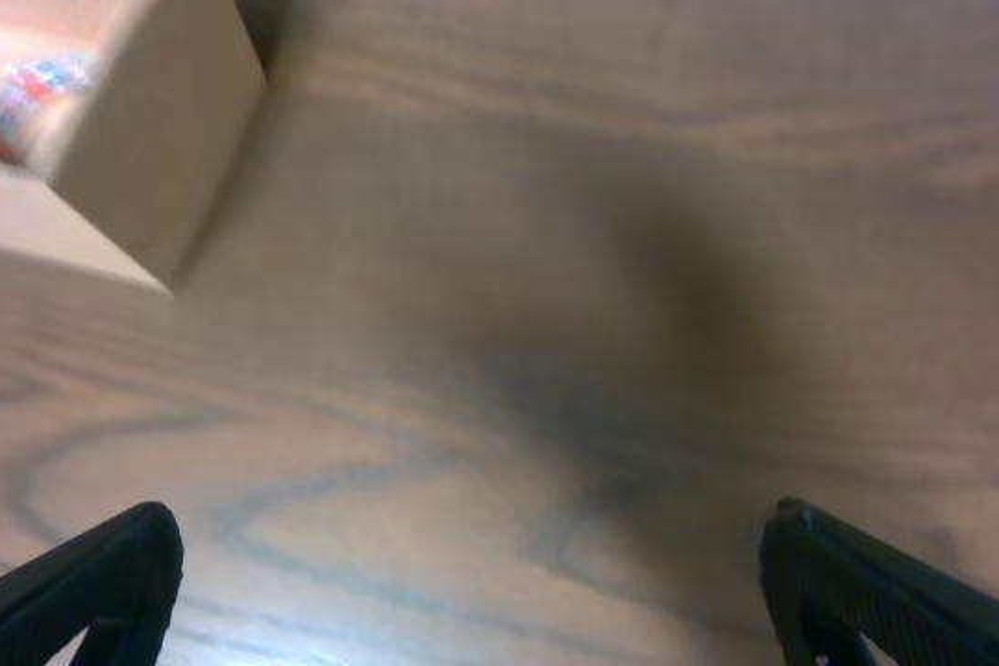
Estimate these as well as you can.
(1) What forward distance along the tool axis separates the fingertips from the box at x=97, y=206 in mm? A rough figure will do. Spell it out.
Solution: one hundred fifty-three millimetres
(2) Whether the box is to the gripper's right.
Solution: nope
